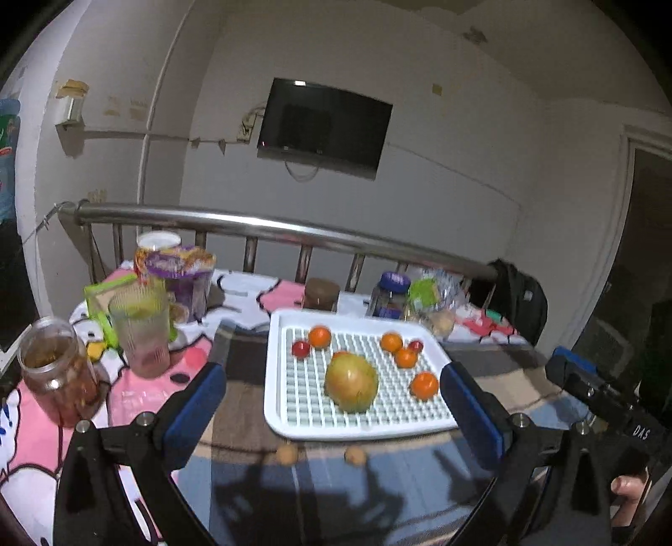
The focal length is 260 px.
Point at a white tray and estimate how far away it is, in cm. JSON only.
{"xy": [277, 416], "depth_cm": 26.5}
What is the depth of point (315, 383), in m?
0.350
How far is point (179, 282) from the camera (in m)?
0.355
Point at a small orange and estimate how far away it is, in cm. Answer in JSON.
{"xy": [341, 355], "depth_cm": 32.4}
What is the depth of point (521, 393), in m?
0.413
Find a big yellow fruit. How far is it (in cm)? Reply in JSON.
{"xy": [351, 387], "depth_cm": 28.9}
